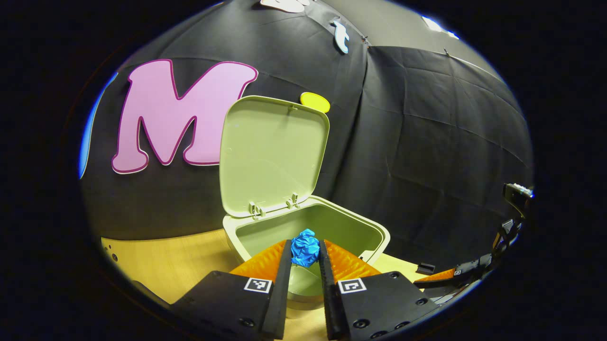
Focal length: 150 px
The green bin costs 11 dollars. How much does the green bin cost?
The green bin costs 11 dollars.
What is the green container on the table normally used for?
It is normally used for holding things such as rubbish or small items.
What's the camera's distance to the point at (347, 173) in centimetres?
~80.3 cm
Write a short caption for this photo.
A robot gripper holds a crumpled blue object at a pale green bin, with a big pink letter M behind.
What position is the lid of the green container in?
Open, standing upright
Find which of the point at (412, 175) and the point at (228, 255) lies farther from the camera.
the point at (412, 175)
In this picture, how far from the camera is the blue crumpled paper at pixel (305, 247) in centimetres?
~12.5 cm
